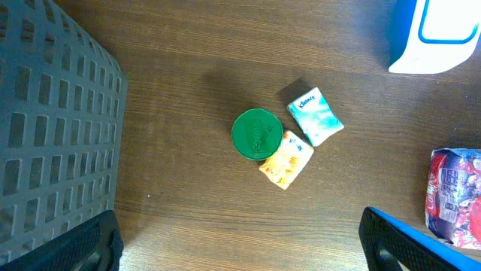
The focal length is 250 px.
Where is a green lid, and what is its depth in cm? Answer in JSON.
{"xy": [258, 132], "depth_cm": 31.0}
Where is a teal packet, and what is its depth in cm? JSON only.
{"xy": [310, 109], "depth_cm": 36.1}
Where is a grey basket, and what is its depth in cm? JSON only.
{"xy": [64, 80], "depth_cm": 24.2}
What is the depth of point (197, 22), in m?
0.401
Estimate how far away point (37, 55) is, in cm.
20.7
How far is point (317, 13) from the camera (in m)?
0.395
